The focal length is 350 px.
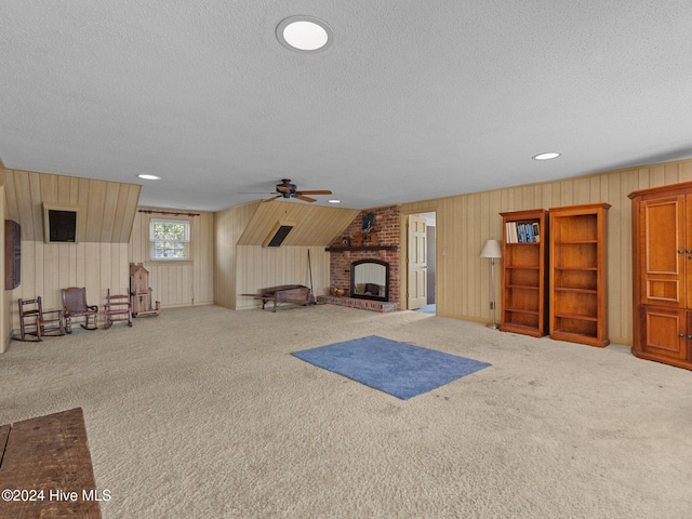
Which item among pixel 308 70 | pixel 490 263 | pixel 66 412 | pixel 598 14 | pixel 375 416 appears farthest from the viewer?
pixel 490 263

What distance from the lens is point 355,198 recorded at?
6301 mm

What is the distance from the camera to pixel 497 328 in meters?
5.28

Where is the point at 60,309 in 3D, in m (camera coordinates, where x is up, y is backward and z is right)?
(-0.79, -5.45, -4.48)

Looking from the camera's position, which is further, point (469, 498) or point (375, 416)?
point (375, 416)

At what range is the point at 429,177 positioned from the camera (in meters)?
4.74

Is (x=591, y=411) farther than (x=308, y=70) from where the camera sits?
Yes

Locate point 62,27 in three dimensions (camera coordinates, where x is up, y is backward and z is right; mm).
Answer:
(1059, -1590, -1296)

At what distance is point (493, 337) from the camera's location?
4.74 metres

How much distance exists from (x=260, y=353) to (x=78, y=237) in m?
3.86

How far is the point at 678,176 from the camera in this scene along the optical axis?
3.92 meters

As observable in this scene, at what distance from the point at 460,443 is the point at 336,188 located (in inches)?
159

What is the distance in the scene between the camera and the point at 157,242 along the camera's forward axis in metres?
7.49

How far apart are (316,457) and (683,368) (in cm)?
381

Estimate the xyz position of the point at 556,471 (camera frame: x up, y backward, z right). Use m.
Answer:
(-1.13, -1.85, 1.12)

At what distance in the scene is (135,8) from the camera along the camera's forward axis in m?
1.47

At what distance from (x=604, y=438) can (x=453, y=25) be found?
8.31 feet

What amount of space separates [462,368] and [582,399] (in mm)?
1019

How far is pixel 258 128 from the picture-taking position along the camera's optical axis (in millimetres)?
2875

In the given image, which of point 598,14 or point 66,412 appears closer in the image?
point 66,412

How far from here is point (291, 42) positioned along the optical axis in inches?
67.7

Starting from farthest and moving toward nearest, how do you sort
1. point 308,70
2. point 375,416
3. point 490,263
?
1. point 490,263
2. point 375,416
3. point 308,70

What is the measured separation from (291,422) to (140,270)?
5547 mm
